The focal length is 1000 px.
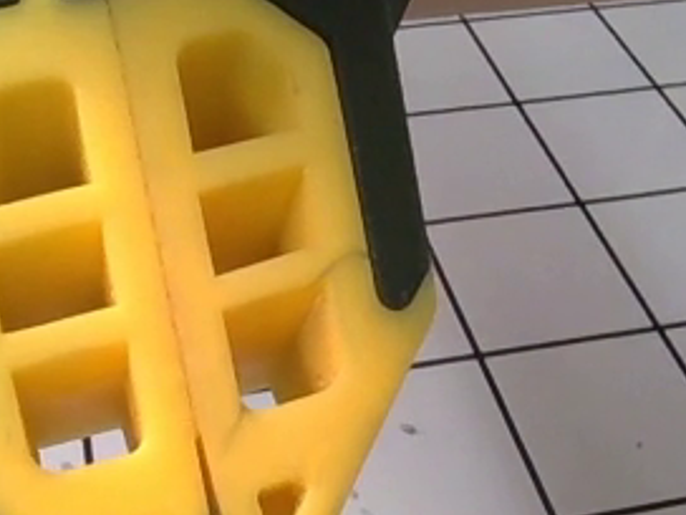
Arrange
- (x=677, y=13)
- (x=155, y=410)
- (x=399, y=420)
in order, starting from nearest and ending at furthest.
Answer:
1. (x=155, y=410)
2. (x=399, y=420)
3. (x=677, y=13)

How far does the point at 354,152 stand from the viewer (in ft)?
0.317

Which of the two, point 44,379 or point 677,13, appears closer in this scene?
point 44,379

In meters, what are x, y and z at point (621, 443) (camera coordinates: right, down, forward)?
(0.132, 0.089, 0.483)

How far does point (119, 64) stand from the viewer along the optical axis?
9.0cm

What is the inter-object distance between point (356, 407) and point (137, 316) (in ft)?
0.075

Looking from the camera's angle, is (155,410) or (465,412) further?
(465,412)

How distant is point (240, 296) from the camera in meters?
0.093

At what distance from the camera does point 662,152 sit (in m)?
0.650

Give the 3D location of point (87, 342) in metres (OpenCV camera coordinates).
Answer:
(-0.023, 0.008, 0.088)

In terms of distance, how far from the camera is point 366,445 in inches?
3.84

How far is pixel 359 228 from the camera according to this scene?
0.097m

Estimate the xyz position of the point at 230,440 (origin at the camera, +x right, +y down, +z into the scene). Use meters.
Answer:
(-0.011, 0.017, 0.092)

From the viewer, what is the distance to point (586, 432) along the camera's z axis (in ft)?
1.592

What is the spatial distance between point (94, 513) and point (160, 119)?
0.036m

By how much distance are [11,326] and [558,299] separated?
476 millimetres

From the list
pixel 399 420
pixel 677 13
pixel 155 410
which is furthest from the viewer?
pixel 677 13

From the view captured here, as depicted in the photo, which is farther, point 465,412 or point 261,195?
point 465,412

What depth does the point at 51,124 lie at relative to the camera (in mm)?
93

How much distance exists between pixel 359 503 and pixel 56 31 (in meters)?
0.381

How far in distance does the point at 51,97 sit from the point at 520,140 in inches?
22.70

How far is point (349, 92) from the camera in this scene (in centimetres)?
9.7

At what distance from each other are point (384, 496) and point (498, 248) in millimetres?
180
